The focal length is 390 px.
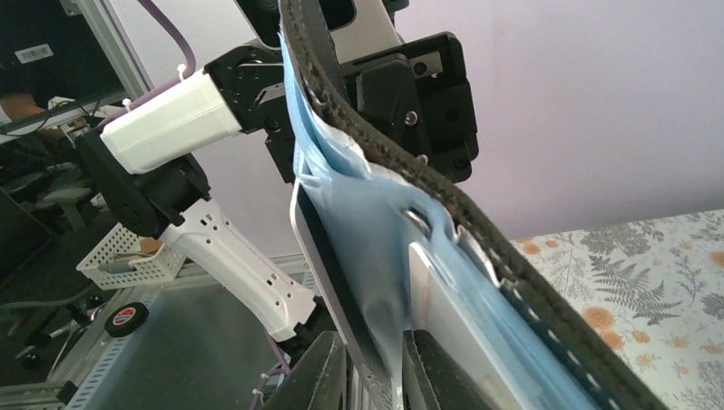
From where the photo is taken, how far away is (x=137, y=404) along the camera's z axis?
0.626m

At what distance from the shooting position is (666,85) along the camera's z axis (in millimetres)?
610

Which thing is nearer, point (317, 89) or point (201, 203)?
point (317, 89)

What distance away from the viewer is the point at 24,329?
172.1 centimetres

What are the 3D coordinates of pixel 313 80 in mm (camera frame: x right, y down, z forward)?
(-10, -26, 81)

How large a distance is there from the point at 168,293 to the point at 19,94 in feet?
1.524

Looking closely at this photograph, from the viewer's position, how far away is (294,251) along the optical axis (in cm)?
85.0

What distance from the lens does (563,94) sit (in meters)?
0.629

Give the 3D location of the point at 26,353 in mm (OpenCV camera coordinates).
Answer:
(-1490, 660, 1743)

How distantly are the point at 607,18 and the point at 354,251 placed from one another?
2.163 feet

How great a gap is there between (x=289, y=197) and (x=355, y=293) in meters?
0.681

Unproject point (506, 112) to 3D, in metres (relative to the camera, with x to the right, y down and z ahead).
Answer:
(0.243, -0.156, 0.650)

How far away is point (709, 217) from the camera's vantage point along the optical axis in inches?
26.46

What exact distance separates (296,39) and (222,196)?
744 millimetres

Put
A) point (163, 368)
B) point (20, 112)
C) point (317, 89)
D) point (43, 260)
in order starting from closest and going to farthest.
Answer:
1. point (317, 89)
2. point (163, 368)
3. point (20, 112)
4. point (43, 260)

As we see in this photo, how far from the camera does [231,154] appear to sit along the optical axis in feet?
2.385

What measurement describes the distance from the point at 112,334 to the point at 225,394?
324 mm

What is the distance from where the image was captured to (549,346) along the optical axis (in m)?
0.061

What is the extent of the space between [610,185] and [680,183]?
12.9 centimetres

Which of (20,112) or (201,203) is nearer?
(201,203)

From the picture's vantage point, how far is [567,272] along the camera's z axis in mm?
646

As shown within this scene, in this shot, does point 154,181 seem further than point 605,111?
No

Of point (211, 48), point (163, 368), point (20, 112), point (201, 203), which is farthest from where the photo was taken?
point (20, 112)
